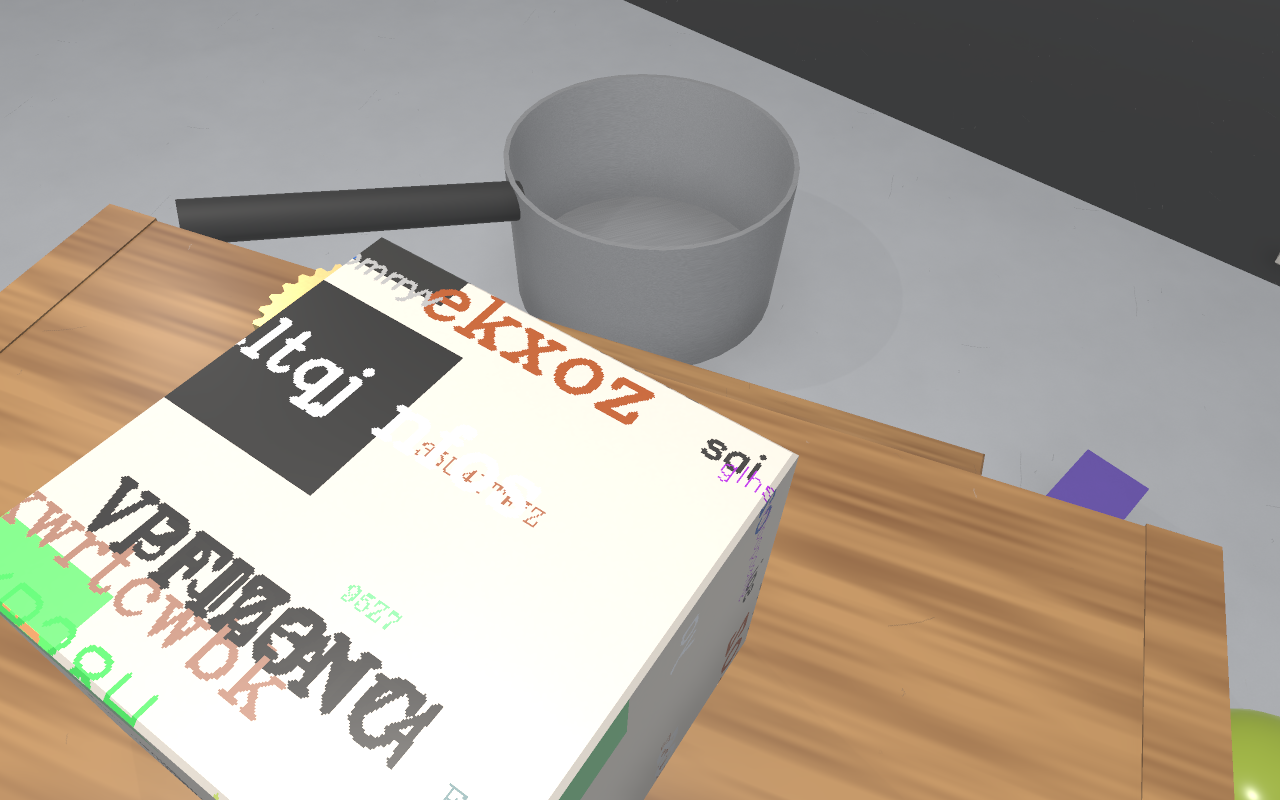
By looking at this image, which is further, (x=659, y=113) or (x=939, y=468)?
(x=659, y=113)

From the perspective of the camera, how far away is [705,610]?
0.411 feet

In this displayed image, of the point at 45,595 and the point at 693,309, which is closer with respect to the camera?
the point at 45,595

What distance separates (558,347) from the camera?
144 mm

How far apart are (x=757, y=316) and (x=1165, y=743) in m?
0.41

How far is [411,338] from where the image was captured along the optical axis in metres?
0.14

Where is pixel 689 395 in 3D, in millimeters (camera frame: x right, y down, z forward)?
(12, -1, 221)

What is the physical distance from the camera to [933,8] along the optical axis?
84.76 inches

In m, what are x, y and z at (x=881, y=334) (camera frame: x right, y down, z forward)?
(0.151, -0.041, 0.571)

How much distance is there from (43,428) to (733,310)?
377 millimetres

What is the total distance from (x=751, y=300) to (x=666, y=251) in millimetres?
85

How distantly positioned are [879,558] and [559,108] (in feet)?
1.46

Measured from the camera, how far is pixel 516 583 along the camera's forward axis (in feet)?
0.38

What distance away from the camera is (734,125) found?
58.0 centimetres

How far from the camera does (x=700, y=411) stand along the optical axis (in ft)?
0.45

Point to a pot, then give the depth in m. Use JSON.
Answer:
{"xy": [605, 187], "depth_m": 0.633}

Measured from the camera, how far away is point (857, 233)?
24.98 inches
